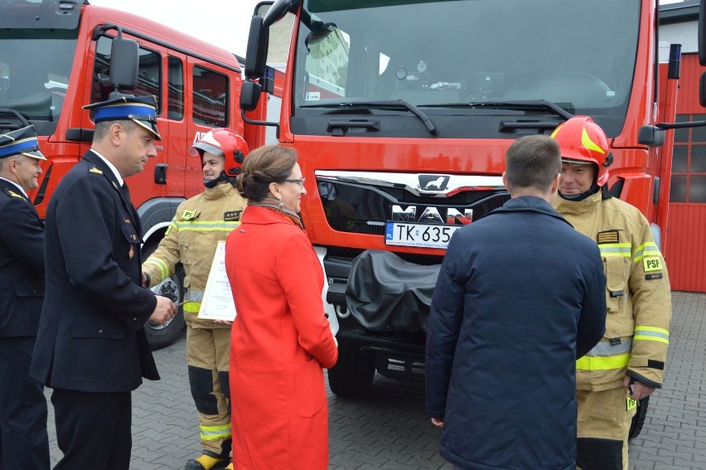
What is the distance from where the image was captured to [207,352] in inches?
149

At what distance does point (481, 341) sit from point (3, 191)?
2.55 metres

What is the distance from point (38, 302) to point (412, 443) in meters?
2.47

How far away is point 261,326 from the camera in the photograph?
246cm

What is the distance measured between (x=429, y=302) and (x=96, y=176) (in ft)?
5.43

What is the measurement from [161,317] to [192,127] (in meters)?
4.17

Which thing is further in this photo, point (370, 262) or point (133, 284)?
point (370, 262)

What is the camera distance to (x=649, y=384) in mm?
2629

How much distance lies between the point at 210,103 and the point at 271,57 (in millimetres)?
16450

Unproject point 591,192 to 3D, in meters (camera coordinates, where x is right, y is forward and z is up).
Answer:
(1.01, 2.84, 0.18)

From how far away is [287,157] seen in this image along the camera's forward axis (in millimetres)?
2578

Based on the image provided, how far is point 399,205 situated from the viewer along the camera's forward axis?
12.5 ft

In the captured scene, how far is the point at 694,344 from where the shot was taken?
7727 millimetres

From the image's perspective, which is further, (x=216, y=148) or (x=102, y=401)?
(x=216, y=148)

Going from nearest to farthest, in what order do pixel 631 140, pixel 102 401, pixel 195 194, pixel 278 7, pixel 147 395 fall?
pixel 102 401 < pixel 631 140 < pixel 278 7 < pixel 147 395 < pixel 195 194

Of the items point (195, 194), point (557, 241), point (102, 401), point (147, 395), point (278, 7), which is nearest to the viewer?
point (557, 241)

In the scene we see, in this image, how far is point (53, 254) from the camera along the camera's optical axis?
2.52 metres

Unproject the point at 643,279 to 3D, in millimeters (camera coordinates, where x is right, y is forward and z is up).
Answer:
(1191, 2730, -183)

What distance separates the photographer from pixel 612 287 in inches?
107

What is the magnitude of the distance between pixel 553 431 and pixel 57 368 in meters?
1.77

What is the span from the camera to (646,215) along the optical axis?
366 centimetres

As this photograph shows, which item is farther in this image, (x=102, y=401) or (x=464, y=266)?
(x=102, y=401)

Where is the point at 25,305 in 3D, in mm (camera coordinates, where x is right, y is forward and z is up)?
(-1610, 3271, -346)
